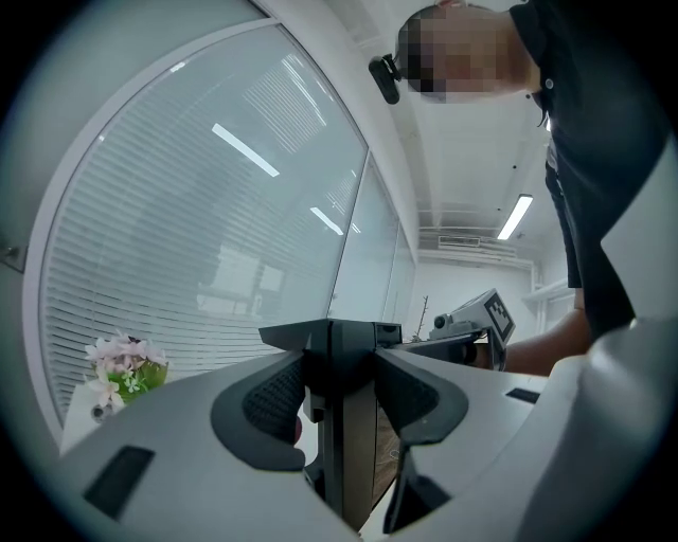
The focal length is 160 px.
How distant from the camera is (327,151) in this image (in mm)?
735

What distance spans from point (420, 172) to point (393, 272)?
1837mm

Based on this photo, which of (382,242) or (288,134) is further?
(382,242)

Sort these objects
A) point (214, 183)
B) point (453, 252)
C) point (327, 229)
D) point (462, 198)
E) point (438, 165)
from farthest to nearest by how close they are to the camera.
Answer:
1. point (453, 252)
2. point (462, 198)
3. point (438, 165)
4. point (327, 229)
5. point (214, 183)

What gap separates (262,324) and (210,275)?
265mm

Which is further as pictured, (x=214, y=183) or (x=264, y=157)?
(x=264, y=157)

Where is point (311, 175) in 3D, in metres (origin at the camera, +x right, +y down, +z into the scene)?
(-0.128, -0.458, 0.673)

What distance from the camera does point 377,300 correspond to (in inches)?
59.70

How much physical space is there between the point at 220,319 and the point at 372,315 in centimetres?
124.5

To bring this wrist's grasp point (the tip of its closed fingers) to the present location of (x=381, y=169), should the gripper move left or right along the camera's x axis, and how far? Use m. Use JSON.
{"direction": "right", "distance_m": 0.384}

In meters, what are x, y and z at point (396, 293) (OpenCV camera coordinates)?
(0.802, 0.291, 2.157)

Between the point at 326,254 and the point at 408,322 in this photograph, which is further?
the point at 408,322

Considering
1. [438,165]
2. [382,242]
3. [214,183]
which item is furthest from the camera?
[438,165]

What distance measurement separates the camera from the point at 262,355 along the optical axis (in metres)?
0.568

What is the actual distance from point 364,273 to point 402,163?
1.821 m

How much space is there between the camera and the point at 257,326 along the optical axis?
546 mm

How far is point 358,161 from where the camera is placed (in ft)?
3.288

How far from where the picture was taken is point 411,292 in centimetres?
334.9

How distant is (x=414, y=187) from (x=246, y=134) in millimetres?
2997

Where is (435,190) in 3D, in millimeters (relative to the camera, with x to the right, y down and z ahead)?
(1616, -1397, 2270)

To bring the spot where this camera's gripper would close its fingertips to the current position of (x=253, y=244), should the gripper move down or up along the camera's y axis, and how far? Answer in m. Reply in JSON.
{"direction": "up", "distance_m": 0.153}

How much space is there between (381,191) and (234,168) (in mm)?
1302

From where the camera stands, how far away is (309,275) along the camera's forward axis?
746 mm

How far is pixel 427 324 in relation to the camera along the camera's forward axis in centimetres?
314.6

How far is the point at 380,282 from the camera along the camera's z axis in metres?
1.546

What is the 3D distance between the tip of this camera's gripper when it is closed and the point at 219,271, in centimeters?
48.4

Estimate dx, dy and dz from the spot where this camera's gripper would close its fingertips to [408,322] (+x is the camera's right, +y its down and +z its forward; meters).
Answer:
(1.538, 1.055, 3.235)
